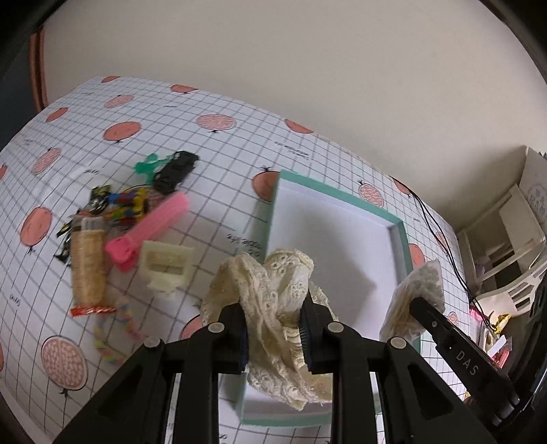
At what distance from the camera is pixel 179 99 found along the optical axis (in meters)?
0.35

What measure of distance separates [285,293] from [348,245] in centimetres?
23.7

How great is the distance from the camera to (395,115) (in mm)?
400

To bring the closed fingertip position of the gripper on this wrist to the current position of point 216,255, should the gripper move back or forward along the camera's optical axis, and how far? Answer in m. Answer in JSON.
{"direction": "forward", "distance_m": 0.096}

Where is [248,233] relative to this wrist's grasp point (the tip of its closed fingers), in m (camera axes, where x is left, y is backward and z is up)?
(0.027, -0.123, 0.031)

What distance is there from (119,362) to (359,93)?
0.64 metres

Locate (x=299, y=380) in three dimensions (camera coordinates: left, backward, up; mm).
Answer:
(-14, -85, -76)

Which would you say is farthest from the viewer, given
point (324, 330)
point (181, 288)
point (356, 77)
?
point (356, 77)

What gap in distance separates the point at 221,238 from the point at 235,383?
160 millimetres

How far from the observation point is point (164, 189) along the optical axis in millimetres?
236

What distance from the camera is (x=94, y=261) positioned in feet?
0.54

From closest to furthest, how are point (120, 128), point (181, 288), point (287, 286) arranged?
point (287, 286) → point (181, 288) → point (120, 128)

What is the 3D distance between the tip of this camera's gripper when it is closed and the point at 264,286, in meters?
0.03

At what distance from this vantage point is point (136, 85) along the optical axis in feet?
1.12

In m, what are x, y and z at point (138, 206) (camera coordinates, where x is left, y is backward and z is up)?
(0.155, -0.211, 0.027)

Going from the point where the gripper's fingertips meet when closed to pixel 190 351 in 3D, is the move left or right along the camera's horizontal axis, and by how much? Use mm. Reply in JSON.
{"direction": "left", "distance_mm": 29}

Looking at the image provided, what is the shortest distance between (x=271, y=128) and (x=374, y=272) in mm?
327

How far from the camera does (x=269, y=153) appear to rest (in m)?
0.34

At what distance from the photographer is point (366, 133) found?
47.3 centimetres

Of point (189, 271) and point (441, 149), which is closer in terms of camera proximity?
point (189, 271)

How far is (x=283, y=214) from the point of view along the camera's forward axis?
28.8 cm

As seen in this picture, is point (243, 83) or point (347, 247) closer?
point (347, 247)

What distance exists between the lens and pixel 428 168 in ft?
1.55

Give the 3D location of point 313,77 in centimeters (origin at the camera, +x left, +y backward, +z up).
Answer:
(-10.2, -39.7, 36.6)

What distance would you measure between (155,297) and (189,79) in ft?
1.81

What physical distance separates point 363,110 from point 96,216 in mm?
574

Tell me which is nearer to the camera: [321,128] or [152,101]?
[152,101]
